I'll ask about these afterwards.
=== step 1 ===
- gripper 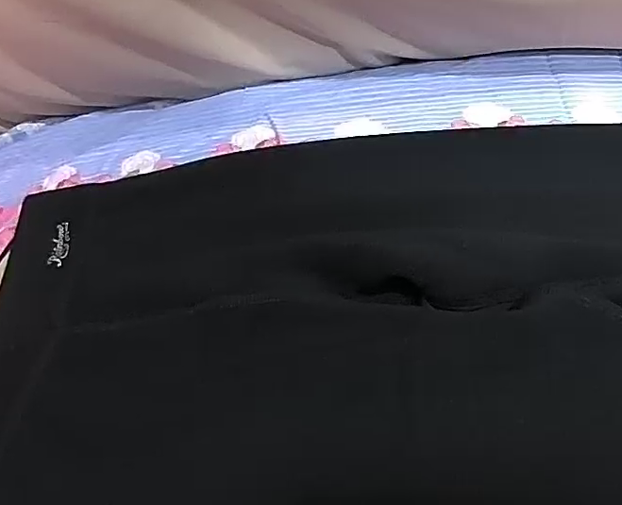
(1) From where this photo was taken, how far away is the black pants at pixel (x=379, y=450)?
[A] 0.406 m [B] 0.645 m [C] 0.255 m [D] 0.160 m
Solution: [C]
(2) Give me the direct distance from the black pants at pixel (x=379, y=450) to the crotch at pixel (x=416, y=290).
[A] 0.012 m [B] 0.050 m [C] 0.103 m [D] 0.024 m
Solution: [C]
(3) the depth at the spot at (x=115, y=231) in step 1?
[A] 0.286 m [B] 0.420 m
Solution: [B]
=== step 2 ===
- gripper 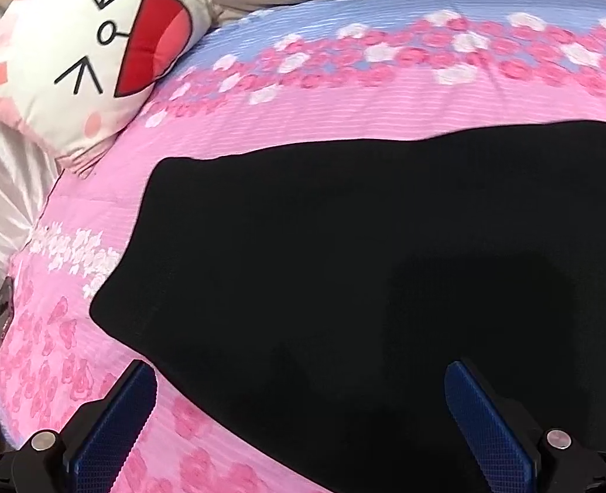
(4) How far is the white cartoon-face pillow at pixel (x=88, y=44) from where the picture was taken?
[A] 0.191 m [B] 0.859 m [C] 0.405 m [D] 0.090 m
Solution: [C]
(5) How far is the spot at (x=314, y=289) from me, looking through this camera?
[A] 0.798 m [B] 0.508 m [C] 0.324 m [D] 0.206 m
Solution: [D]
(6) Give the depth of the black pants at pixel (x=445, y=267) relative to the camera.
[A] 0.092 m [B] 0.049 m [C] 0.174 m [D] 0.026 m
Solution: [C]
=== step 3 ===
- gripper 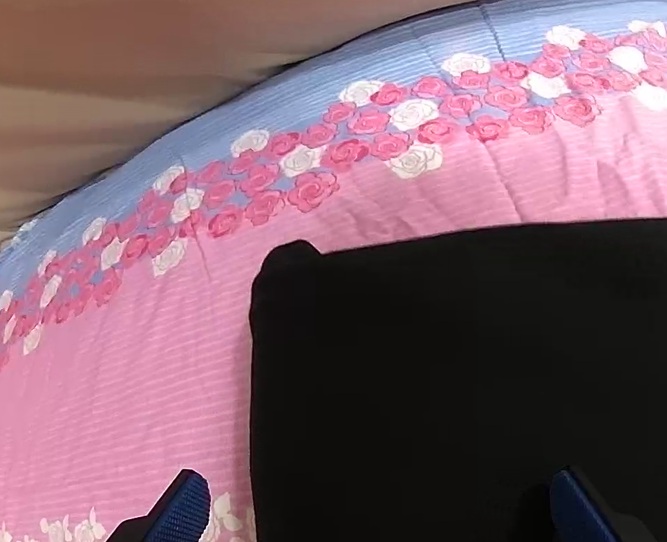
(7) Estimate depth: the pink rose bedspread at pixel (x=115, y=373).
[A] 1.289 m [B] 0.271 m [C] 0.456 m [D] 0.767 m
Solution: [B]
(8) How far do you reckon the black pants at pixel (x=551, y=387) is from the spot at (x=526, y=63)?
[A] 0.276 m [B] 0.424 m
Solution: [A]
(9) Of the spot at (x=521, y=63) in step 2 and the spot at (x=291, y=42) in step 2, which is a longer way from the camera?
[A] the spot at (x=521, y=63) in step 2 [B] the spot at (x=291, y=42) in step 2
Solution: [B]
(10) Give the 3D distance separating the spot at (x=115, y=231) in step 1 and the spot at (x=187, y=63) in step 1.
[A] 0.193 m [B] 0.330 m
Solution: [A]
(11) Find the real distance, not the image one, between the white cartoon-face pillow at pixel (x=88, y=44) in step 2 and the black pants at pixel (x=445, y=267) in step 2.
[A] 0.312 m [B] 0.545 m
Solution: [B]
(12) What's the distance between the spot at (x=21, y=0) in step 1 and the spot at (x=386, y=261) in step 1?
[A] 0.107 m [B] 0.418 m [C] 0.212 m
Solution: [B]
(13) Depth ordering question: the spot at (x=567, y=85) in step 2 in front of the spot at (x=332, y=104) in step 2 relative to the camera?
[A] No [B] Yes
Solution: [B]
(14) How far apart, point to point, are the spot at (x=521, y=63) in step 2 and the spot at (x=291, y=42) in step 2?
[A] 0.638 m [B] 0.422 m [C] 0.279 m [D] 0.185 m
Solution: [C]
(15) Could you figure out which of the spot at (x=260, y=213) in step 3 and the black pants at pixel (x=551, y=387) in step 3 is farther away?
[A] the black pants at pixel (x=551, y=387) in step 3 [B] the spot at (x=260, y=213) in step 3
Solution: [B]
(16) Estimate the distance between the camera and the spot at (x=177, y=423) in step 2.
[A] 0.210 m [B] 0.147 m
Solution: [A]
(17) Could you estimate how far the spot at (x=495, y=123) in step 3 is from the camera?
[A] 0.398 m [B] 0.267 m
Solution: [B]
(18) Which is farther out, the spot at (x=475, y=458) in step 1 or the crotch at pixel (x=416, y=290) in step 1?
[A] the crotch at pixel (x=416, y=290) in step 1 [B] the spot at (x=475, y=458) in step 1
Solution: [A]
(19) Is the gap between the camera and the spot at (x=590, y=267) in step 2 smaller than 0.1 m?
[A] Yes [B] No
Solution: [B]
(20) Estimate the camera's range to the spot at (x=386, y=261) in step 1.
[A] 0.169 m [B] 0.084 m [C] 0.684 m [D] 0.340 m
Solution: [D]
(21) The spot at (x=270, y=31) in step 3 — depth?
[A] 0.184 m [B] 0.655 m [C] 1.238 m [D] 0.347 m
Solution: [D]
